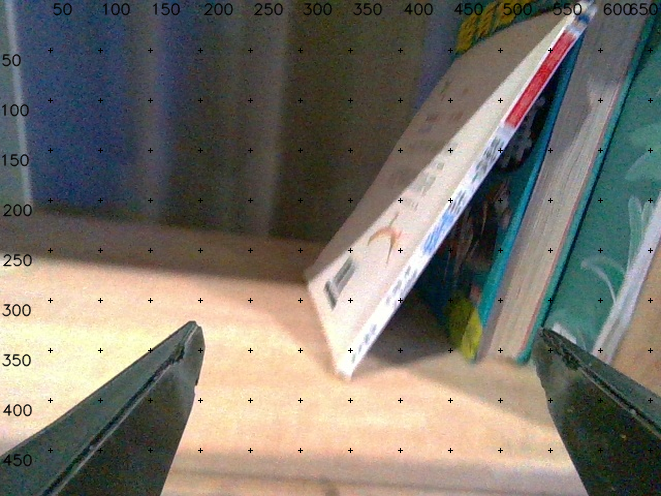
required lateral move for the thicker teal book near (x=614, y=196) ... Right.
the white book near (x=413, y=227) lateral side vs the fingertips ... Right.
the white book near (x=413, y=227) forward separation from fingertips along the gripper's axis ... 121 mm.
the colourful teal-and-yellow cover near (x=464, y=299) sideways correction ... Right 81 mm.
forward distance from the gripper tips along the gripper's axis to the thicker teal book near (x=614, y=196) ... 115 mm.
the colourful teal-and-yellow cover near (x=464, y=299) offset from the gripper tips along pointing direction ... 144 mm.
